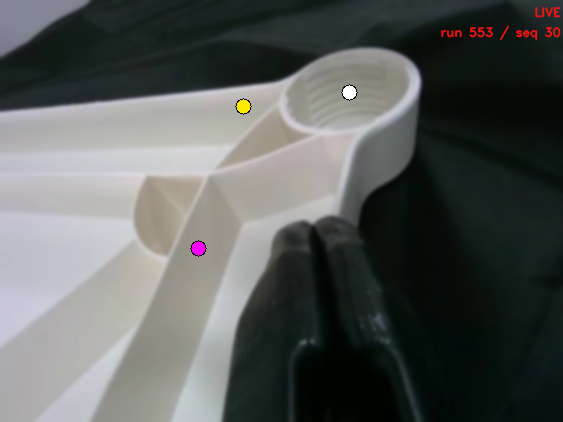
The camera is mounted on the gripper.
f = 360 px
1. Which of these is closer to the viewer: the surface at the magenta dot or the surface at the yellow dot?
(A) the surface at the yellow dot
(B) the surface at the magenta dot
(B)
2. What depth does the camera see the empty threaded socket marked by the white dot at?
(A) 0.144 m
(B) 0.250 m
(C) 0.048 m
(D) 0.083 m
(A)
